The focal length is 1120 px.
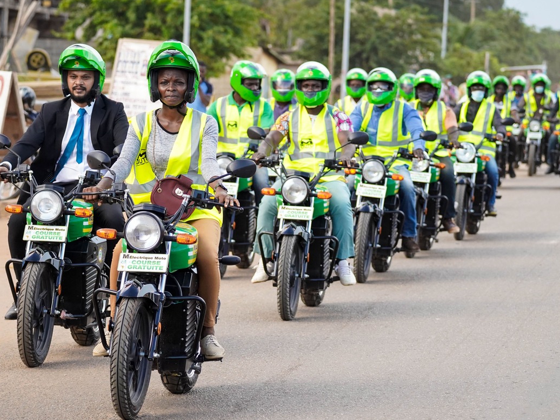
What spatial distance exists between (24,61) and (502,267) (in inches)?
1170

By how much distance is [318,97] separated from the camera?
9.12 meters

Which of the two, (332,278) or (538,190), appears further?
(538,190)

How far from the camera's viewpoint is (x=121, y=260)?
557 centimetres

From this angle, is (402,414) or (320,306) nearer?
(402,414)

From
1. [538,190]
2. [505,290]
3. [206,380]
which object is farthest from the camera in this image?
[538,190]

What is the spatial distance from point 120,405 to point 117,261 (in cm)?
82

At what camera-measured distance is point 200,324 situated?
5.91m

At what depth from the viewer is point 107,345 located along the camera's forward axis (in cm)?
623

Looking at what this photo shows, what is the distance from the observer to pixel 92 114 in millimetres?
7304

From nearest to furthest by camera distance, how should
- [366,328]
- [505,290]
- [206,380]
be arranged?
[206,380]
[366,328]
[505,290]

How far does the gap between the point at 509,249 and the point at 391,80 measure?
3.07 meters

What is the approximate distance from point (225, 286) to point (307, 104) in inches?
77.7

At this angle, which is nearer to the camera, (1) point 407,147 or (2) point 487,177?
(1) point 407,147

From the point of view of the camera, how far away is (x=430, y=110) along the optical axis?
12.7 metres

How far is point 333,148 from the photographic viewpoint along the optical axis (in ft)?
29.7

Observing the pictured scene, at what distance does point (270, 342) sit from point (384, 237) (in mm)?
3107

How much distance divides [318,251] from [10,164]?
2.72m

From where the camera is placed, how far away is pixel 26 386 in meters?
6.38

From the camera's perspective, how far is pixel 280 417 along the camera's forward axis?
5.80 meters

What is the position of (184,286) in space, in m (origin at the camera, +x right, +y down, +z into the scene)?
(-0.50, 0.40, 5.90)

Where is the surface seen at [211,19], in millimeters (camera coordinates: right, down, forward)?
(-1942, -5380, 31679)

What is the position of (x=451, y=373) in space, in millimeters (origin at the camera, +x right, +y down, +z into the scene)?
(1040, 989, 6788)
